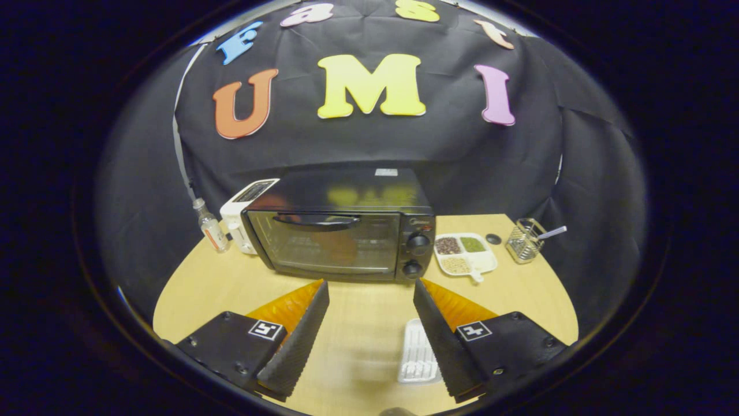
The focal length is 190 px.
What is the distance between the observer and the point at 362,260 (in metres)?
0.324

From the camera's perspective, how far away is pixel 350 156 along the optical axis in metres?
0.600

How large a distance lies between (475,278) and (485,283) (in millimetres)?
37

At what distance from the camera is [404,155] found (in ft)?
1.961

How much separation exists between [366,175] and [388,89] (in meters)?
0.383

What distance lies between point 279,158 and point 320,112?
0.237 meters

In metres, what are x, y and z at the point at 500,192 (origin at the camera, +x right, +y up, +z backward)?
(0.533, 0.089, -0.652)

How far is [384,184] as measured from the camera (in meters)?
0.372

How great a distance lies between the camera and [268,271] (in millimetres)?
394

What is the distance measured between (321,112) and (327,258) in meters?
0.528

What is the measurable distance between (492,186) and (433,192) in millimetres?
266

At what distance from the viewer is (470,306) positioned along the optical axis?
91mm

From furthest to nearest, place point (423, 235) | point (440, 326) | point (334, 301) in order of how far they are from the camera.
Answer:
1. point (334, 301)
2. point (423, 235)
3. point (440, 326)

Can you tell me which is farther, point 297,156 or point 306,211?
point 297,156

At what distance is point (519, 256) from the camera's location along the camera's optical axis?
0.372 metres

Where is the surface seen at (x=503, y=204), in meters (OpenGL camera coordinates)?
(0.566, 0.031, -0.678)

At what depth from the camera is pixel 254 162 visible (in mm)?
571

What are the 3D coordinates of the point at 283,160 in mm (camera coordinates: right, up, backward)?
(-326, 208, -586)

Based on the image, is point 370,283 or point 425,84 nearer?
point 370,283

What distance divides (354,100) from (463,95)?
1.267 ft

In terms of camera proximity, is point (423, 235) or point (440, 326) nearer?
point (440, 326)

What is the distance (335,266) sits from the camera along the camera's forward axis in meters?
0.340

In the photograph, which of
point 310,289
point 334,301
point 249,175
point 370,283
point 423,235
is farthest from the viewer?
point 249,175
